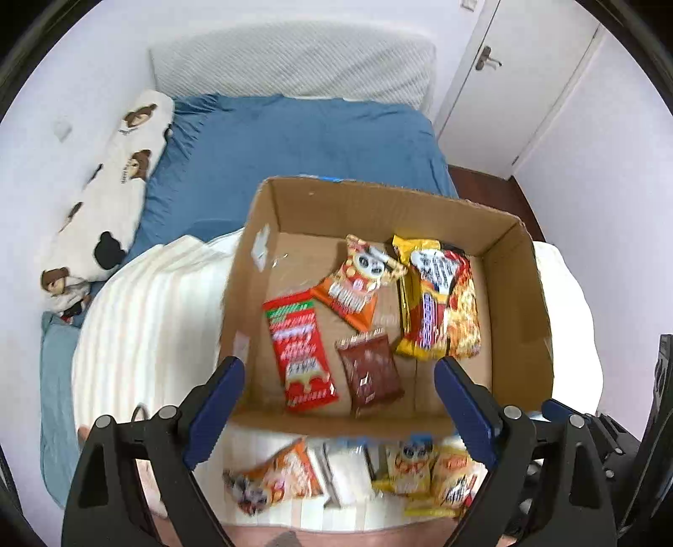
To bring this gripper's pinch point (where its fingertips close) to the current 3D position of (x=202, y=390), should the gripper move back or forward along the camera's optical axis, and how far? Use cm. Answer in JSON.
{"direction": "back", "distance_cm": 5.1}

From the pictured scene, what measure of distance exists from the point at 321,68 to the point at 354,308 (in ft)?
4.244

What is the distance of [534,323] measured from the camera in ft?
0.780

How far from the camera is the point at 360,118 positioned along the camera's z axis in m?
1.021

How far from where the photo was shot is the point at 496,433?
6.0cm

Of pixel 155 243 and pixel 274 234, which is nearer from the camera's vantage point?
pixel 274 234

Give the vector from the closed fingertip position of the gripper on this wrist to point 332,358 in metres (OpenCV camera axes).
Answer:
(-0.004, 0.049, 0.157)

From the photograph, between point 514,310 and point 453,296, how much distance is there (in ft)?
0.306

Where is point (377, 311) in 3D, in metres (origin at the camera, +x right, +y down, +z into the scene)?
(0.050, 0.032, 0.313)

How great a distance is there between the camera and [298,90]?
105.2cm

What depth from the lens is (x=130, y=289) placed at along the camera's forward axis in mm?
276

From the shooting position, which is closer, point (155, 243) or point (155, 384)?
point (155, 384)

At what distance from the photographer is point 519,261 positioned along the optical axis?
0.895ft

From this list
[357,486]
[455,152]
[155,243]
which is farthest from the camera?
[455,152]

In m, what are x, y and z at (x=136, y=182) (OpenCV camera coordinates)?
(-0.724, -0.371, 0.671)

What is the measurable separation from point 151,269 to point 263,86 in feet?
4.027

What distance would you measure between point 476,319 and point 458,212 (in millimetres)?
133

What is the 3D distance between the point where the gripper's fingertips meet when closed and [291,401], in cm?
16.4

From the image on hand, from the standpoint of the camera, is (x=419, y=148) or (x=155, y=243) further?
(x=419, y=148)

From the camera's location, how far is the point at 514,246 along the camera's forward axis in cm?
28.1

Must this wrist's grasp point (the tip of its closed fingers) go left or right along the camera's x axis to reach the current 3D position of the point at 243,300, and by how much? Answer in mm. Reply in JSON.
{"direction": "left", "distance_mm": 92}

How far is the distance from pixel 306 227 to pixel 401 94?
1282 mm

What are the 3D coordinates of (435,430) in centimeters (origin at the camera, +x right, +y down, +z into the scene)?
(9.2, 13.4, 19.8)

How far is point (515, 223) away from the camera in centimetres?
27.3

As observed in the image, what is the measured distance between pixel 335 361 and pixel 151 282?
26.4 cm

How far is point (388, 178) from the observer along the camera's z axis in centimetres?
86.4

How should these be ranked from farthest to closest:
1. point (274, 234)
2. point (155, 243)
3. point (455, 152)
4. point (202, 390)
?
point (455, 152), point (155, 243), point (274, 234), point (202, 390)
